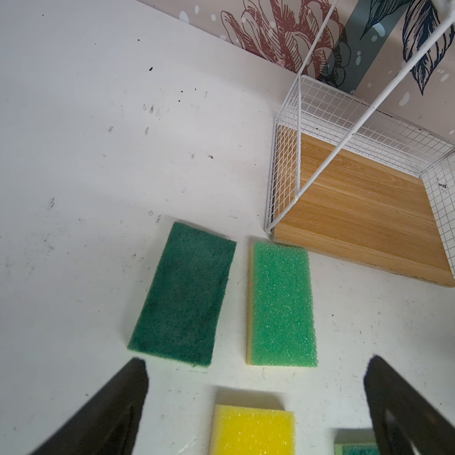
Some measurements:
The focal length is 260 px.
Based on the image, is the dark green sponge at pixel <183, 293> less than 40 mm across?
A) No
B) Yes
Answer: A)
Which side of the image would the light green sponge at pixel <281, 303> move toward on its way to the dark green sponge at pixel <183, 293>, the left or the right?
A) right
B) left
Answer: B)
